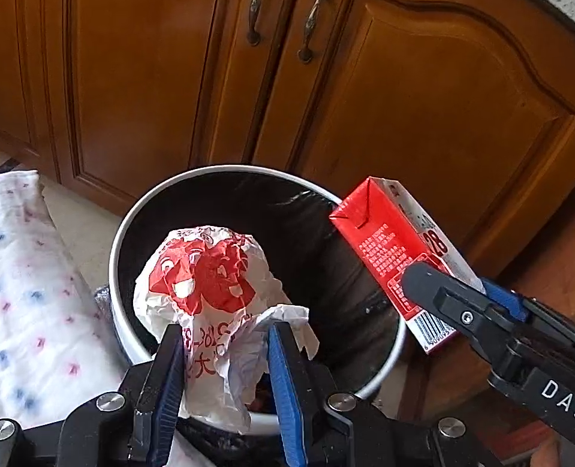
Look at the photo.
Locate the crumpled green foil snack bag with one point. No crumpled green foil snack bag in view, so I can't say.
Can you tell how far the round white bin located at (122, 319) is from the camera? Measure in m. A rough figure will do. approx. 0.17 m
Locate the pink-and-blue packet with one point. I'd need a view that shows the pink-and-blue packet, and this one doesn't.
